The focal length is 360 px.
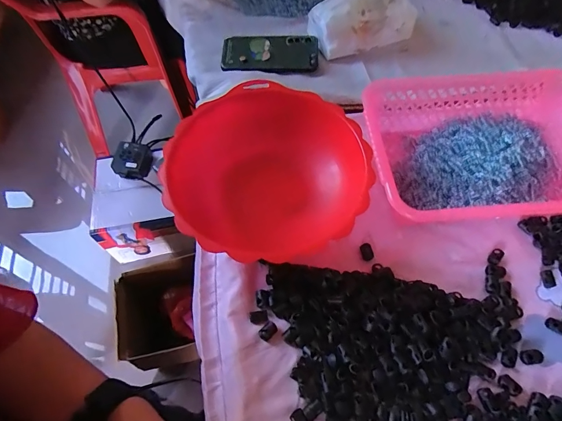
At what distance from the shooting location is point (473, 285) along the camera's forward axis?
423 mm

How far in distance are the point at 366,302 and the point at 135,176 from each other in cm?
67.3

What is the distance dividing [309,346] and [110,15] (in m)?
0.73

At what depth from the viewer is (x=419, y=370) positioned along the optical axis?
0.36 m

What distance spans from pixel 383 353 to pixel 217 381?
0.582 feet

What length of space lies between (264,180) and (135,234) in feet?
1.53

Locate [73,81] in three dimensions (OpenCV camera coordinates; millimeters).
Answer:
(-567, -354, 969)

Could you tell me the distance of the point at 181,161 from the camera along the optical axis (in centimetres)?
44.6

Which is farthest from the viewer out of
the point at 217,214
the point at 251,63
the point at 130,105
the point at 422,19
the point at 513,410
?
the point at 130,105

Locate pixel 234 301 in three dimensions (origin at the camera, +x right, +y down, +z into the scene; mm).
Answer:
(-54, 104, 413)

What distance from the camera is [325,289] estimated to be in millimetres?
394

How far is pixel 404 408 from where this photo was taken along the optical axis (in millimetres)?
351

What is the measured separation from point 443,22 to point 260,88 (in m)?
0.42

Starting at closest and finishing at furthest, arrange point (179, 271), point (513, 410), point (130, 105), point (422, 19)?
1. point (513, 410)
2. point (422, 19)
3. point (179, 271)
4. point (130, 105)

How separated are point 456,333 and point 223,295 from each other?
0.858 ft

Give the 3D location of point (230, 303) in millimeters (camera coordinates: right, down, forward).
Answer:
(-58, 107, 411)

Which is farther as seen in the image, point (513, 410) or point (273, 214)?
point (273, 214)

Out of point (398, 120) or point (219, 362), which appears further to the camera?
point (398, 120)

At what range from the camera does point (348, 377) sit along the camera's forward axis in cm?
36.4

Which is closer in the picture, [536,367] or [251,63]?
[536,367]

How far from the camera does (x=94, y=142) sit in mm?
1208

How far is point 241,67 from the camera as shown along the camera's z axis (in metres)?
0.56

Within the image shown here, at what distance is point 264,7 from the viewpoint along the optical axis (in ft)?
2.18
